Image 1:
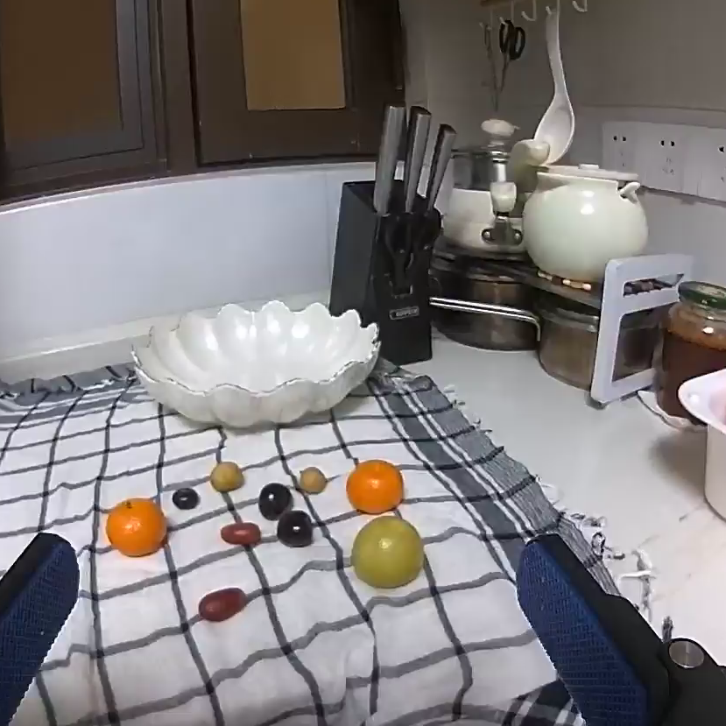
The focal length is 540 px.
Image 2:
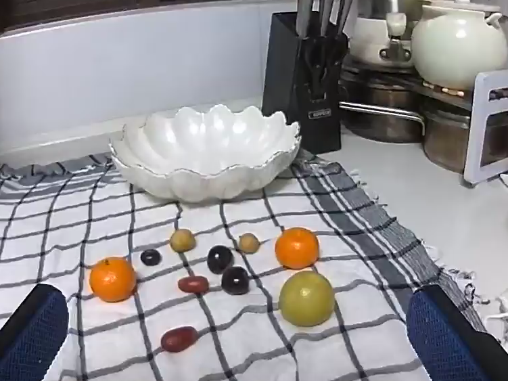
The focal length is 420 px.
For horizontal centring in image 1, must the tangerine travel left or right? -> Right.
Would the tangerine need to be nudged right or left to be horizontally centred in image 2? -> Right.
